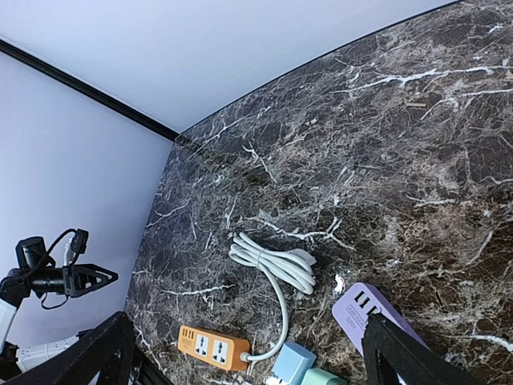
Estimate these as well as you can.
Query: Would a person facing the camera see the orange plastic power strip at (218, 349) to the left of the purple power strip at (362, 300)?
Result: no
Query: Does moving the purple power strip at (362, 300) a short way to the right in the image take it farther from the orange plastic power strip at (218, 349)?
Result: yes
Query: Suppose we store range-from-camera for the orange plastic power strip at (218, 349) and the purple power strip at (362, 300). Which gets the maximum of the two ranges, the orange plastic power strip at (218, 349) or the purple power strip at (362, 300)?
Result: the orange plastic power strip
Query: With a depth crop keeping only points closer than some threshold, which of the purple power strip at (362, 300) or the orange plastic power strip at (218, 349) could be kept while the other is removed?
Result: the purple power strip
